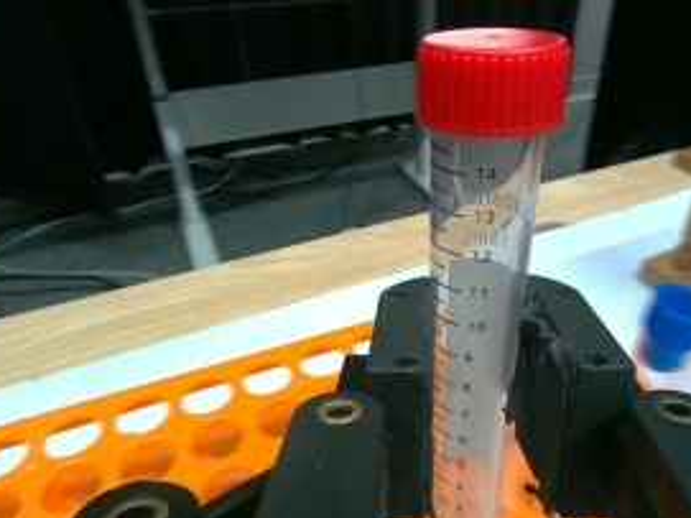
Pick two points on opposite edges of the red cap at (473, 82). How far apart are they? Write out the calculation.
Actual span ≈ 1.7 cm
Edge pixels: (419, 82), (567, 82)
Span in the image = 567 − 419 = 148 px
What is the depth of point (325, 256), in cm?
40.9
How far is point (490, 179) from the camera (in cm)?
6.7
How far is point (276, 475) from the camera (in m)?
0.06
